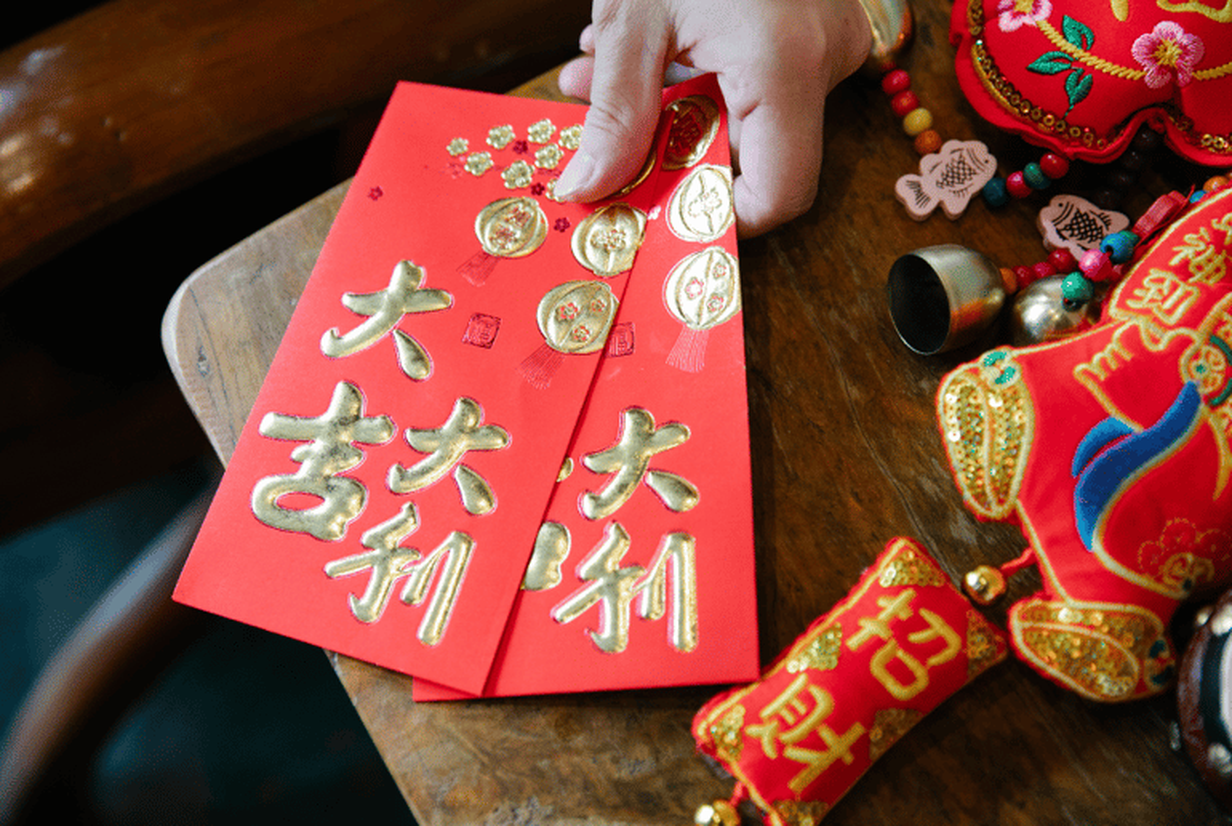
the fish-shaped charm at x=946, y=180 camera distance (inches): 10.8
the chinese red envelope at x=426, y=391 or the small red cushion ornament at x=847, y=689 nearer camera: small red cushion ornament
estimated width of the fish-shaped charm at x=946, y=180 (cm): 2.1
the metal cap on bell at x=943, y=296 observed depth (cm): 24.3
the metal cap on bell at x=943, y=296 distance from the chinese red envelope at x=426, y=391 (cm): 15.3
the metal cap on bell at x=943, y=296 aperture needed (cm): 3.4
